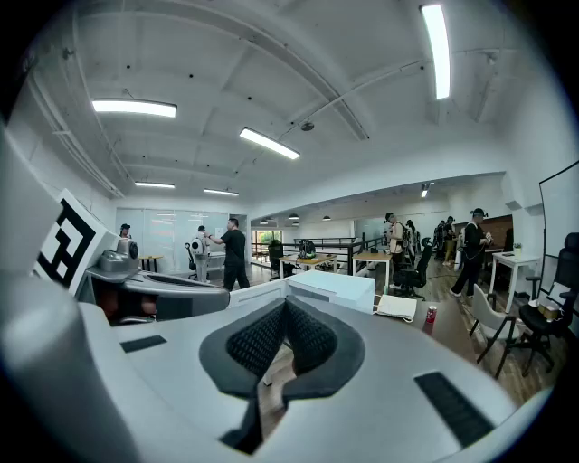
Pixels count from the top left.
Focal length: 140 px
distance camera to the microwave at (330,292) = 55.9 cm
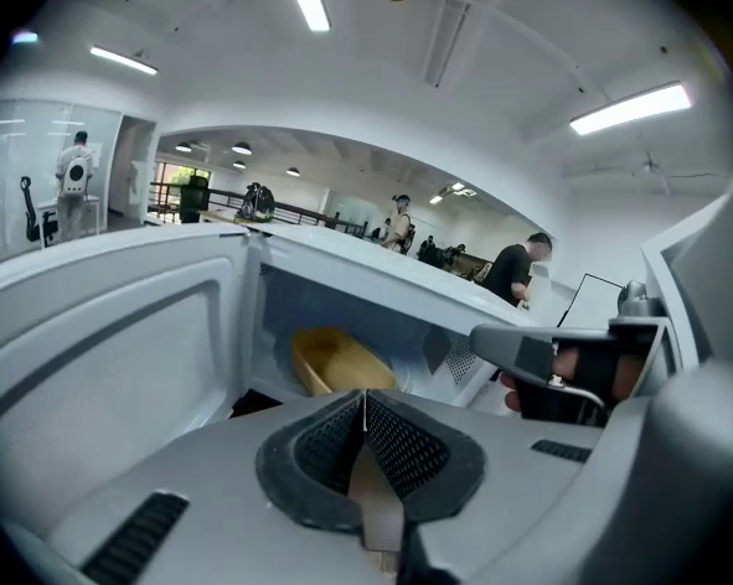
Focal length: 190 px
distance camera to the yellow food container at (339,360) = 32.5 cm
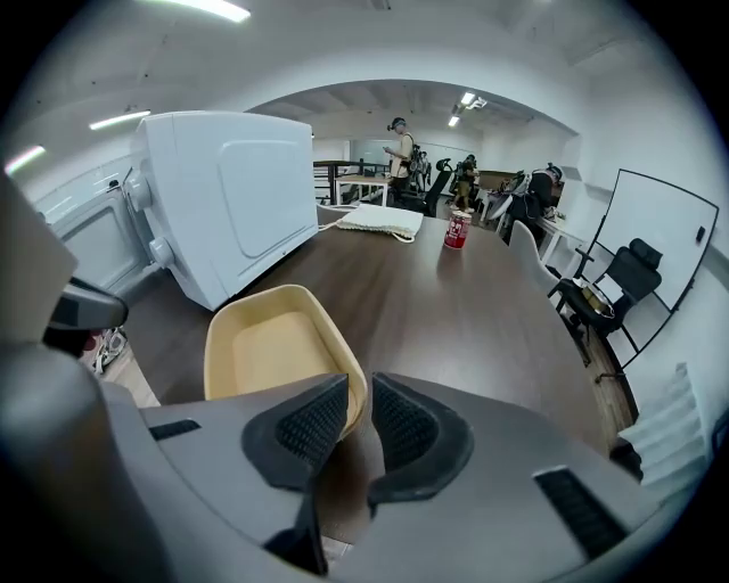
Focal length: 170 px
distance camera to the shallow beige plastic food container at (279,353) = 15.7 cm
